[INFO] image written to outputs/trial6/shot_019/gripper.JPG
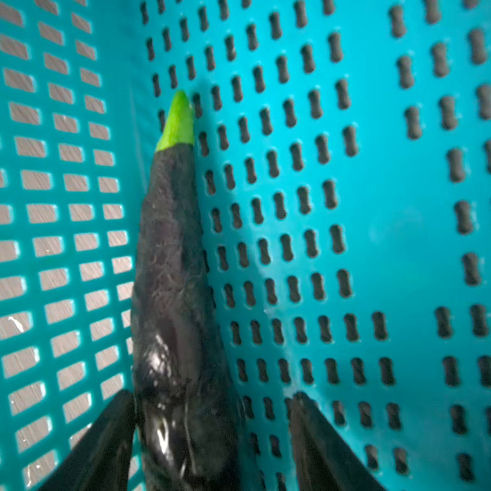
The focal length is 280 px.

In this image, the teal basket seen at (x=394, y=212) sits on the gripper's right.
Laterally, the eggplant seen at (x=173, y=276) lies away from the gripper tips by 1.8 cm to the left.
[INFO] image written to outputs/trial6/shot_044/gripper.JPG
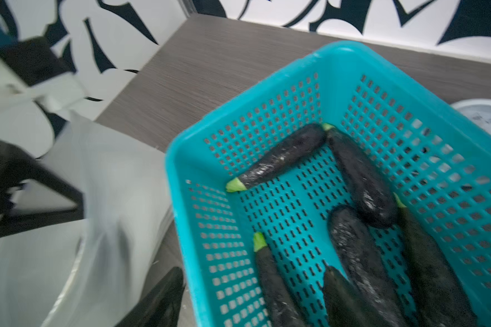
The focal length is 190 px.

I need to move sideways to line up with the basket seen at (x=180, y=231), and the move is 7.4 cm to the left.
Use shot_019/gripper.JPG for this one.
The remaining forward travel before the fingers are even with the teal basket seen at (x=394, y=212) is 2.5 cm.
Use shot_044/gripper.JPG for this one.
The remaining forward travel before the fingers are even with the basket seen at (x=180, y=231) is 7.1 cm.
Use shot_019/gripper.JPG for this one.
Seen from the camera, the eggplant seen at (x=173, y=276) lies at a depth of 10.1 cm.
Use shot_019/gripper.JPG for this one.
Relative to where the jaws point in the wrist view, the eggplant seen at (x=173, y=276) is 3.4 cm up.
